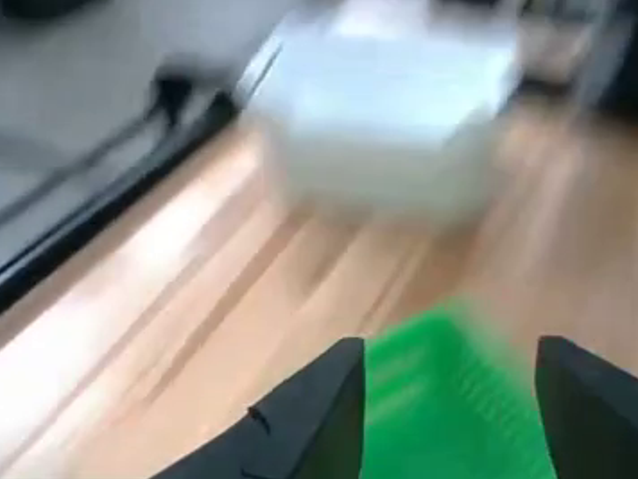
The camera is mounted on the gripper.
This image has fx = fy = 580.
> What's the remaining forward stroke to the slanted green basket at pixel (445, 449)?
17 cm more.
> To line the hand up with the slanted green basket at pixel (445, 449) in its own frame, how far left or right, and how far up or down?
Shift 1 cm to the right and 15 cm down.
